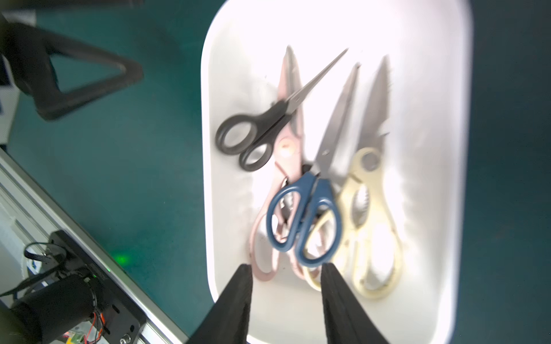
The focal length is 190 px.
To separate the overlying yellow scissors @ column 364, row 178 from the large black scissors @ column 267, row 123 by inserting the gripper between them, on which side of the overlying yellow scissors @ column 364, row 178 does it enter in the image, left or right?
left
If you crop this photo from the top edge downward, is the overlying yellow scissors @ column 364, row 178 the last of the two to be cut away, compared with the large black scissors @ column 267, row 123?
yes
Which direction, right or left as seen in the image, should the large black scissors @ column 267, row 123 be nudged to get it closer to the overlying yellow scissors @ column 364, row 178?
right
